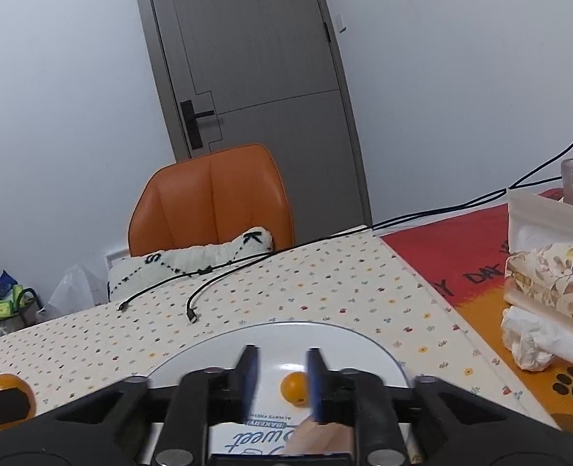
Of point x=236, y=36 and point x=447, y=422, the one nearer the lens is point x=447, y=422.
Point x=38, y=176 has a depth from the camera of 1.50 m.
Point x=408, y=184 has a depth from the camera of 1.37 m.
